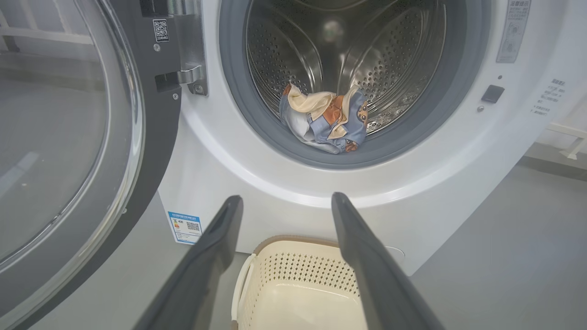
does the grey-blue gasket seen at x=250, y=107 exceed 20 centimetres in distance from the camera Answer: Yes.
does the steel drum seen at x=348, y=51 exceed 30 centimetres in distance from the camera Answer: Yes.
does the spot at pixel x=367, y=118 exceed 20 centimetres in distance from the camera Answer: Yes.
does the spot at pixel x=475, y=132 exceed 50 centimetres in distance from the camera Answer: No.
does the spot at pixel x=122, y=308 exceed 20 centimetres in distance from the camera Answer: Yes.
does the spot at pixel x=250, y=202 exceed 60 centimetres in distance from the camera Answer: No.
